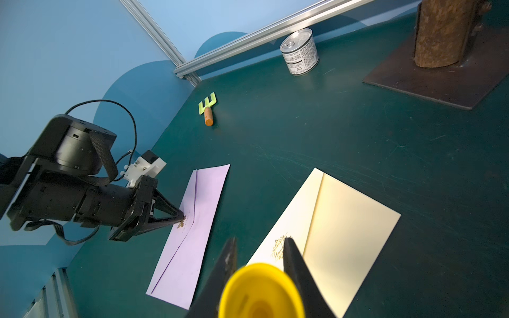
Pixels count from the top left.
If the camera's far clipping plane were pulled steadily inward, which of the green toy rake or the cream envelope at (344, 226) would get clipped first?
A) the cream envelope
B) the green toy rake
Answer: B
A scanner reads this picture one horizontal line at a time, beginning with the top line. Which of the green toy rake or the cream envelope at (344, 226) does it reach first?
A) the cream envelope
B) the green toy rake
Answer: B
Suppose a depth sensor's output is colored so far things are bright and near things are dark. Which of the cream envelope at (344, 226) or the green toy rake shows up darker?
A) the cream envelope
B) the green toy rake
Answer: A
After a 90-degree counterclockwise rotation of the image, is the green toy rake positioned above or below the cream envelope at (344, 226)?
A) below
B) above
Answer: A
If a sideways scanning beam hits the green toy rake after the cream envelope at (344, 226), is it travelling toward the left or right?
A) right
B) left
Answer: B
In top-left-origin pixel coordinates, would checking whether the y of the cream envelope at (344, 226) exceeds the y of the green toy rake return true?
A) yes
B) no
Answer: A
